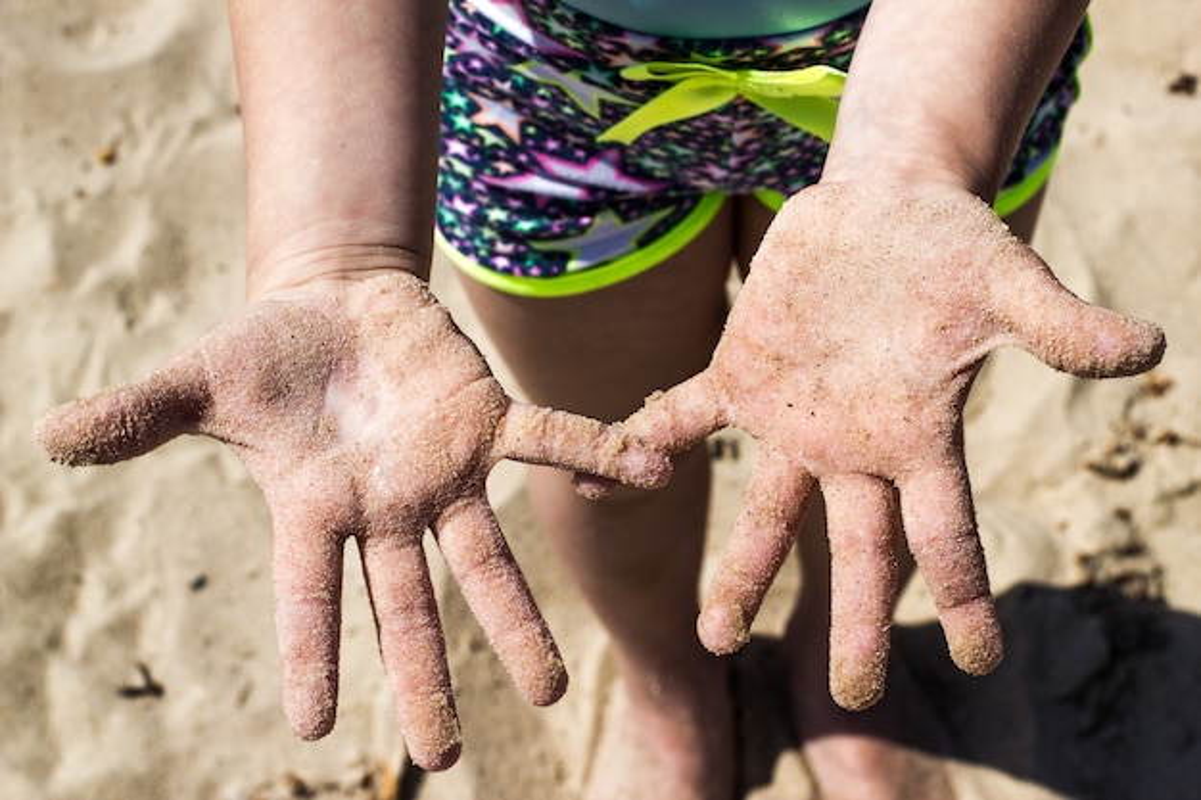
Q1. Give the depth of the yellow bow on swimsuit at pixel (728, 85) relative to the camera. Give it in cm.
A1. Somewhere near 64.5 cm.

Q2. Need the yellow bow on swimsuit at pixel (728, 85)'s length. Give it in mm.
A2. I make the yellow bow on swimsuit at pixel (728, 85) about 85 mm.

